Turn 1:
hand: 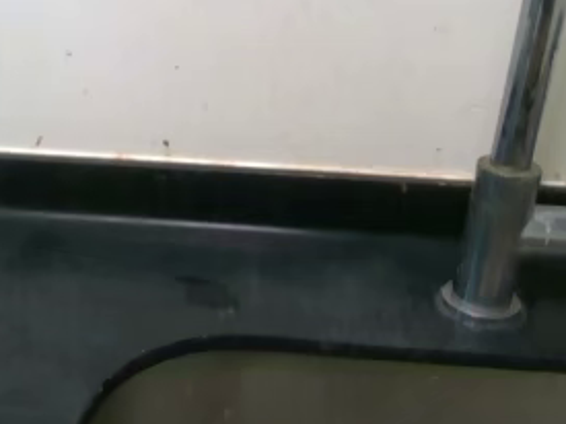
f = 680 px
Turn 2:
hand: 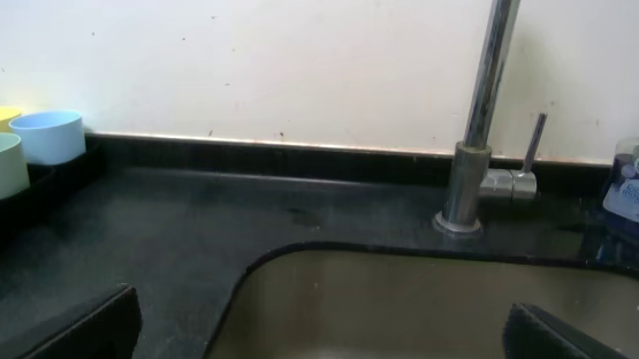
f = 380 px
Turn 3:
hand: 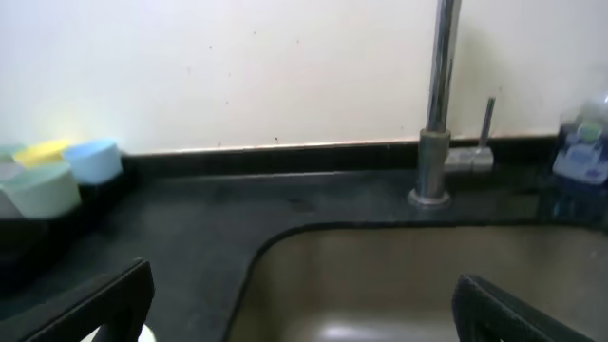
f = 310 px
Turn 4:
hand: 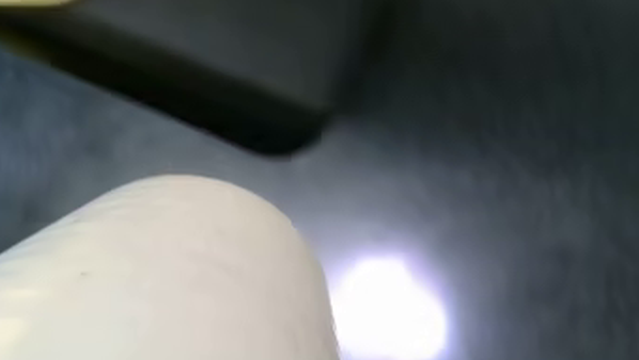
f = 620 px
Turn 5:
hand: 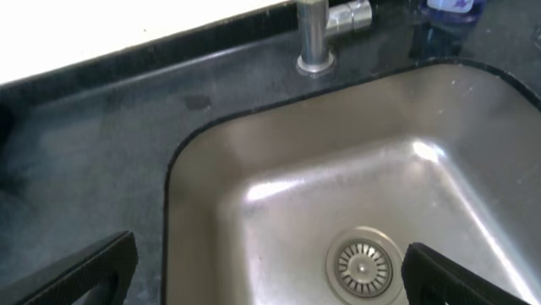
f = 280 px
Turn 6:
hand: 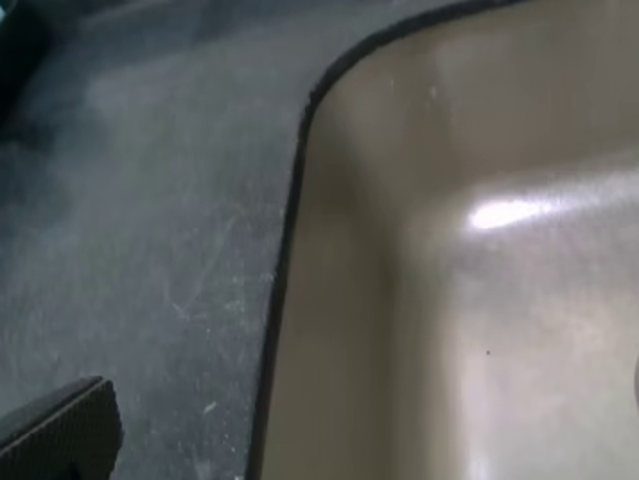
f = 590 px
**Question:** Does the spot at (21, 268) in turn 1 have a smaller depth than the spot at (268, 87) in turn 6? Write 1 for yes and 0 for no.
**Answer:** 0

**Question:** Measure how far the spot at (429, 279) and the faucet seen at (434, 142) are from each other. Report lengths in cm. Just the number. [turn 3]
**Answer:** 19.2

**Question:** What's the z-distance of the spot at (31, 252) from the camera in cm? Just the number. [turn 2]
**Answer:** 38.2

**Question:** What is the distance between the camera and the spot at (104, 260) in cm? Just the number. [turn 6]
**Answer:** 33.3

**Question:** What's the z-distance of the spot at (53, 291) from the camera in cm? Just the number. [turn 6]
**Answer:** 33.3

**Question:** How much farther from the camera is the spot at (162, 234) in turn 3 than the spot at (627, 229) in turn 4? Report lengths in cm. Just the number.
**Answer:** 17.4

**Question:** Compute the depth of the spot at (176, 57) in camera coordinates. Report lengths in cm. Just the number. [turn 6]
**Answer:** 44.9

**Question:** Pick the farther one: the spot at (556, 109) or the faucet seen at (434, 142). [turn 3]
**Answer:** spot at (556, 109)

